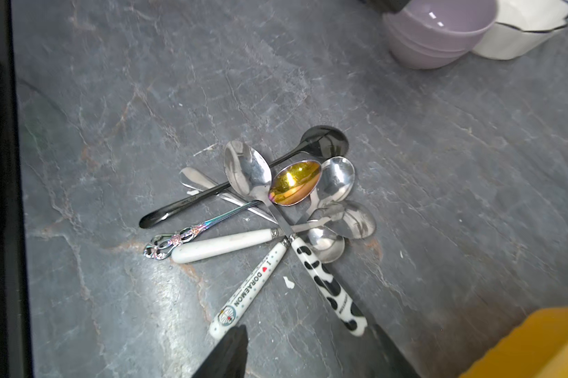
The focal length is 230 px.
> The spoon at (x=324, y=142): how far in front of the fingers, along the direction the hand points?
Around 18.0cm forward.
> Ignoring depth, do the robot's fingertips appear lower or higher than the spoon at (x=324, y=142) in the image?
In the image, the robot's fingertips appear lower than the spoon at (x=324, y=142).
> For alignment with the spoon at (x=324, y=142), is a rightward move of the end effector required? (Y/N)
Y
